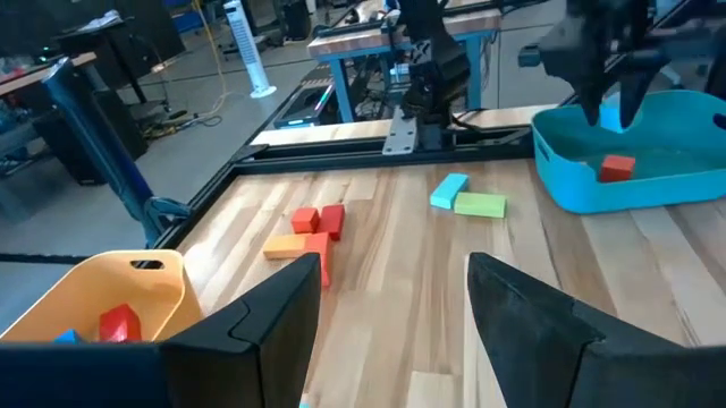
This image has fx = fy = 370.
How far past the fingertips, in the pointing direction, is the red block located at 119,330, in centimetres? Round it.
22 centimetres.
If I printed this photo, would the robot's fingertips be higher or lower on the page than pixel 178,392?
Higher.
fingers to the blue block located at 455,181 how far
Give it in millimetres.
420 millimetres.
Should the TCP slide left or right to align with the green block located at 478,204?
Right.
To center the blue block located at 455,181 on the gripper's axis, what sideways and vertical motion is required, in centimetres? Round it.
11 centimetres right / 9 centimetres down.
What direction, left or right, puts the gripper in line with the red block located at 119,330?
Left.
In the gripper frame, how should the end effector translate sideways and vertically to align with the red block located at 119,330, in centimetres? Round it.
27 centimetres left / 20 centimetres down.
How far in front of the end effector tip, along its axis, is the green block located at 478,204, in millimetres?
340 millimetres.
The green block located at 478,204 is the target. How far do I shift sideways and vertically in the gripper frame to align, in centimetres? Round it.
13 centimetres right / 10 centimetres down.
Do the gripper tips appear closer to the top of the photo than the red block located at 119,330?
Yes.
